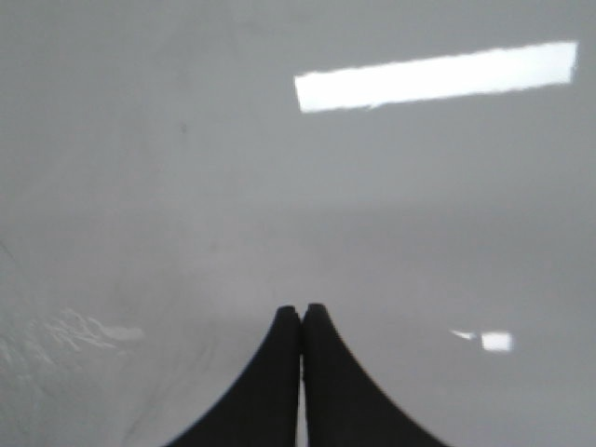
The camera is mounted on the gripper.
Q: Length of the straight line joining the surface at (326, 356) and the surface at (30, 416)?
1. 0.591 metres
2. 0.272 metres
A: 2
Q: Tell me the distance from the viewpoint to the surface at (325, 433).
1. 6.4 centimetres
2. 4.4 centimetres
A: 1
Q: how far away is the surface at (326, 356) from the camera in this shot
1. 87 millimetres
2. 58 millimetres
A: 1
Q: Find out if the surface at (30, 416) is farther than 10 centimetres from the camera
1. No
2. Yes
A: 2
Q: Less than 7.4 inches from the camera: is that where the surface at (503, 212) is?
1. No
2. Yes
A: 1
